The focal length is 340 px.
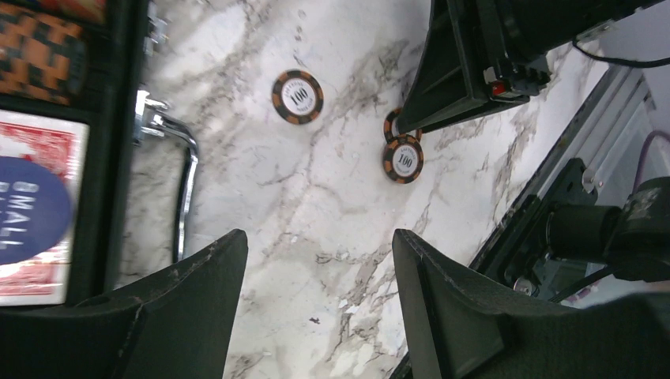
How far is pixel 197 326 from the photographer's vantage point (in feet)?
0.31

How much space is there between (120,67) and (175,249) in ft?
0.34

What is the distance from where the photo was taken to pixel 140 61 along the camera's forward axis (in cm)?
17.5

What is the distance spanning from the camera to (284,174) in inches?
9.81

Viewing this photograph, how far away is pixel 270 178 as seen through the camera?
0.801 ft

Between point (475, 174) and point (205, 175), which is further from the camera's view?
point (475, 174)

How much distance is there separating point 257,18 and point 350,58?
0.08 meters

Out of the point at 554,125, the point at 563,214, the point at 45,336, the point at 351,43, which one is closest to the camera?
the point at 45,336

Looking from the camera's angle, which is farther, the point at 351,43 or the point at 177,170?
the point at 351,43

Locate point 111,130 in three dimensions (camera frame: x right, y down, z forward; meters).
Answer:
(-0.109, -0.030, 0.163)

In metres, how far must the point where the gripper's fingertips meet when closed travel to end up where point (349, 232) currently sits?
0.13

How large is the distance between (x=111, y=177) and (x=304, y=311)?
0.16 meters

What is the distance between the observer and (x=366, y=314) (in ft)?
0.93

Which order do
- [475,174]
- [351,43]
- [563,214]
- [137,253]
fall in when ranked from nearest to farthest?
1. [137,253]
2. [351,43]
3. [475,174]
4. [563,214]

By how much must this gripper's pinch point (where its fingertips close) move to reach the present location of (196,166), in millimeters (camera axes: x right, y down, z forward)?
(-82, -35, 66)

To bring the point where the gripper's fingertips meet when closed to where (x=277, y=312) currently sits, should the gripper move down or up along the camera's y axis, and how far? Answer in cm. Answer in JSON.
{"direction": "down", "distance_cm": 6.7}

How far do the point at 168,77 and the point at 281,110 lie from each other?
75 millimetres

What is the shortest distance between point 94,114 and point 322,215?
6.13 inches

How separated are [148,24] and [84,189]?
0.09m

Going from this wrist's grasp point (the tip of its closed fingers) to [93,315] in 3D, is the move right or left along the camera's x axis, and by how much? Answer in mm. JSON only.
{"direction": "left", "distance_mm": 33}

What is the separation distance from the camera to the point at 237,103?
233mm

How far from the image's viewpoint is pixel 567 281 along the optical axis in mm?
406

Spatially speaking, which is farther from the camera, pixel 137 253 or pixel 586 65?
pixel 586 65

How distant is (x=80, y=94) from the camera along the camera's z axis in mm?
167

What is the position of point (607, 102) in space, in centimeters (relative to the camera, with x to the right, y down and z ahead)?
(37.9, -12.8, 47.5)

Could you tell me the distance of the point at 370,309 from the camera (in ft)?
0.94

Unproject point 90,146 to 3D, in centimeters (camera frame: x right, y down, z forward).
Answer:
(-12.6, -2.4, 17.3)
